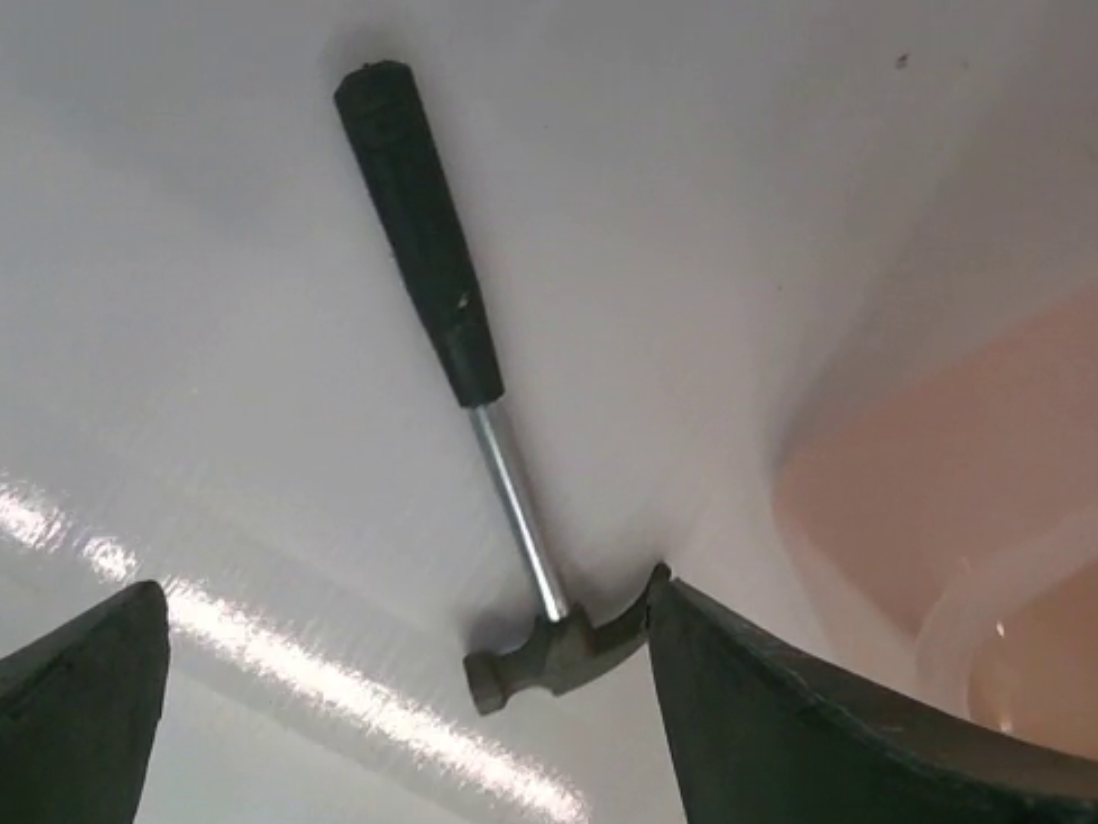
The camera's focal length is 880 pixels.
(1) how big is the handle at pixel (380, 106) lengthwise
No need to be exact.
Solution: Somewhere around 81 millimetres.
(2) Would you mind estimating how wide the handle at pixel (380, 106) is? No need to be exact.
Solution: About 16 millimetres across.
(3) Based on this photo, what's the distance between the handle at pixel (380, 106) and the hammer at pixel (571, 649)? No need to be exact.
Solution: My estimate is 146 millimetres.
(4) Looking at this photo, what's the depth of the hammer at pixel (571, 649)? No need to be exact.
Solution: Approximately 240 millimetres.
